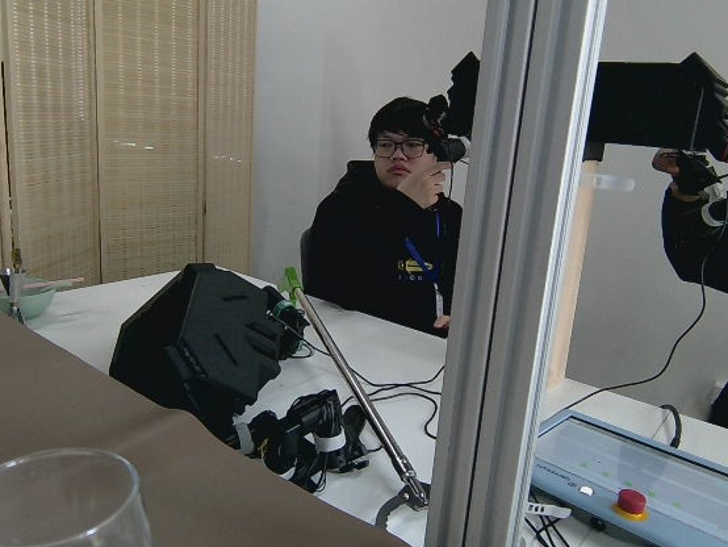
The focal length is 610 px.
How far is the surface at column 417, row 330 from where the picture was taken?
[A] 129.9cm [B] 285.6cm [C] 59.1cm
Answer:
[A]
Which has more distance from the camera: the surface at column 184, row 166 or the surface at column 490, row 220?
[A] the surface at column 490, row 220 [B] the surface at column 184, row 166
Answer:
[B]
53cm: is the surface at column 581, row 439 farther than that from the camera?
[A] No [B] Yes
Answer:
[B]
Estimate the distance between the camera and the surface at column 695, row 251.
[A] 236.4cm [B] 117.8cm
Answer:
[B]
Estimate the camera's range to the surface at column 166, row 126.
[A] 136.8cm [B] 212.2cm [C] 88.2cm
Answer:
[B]
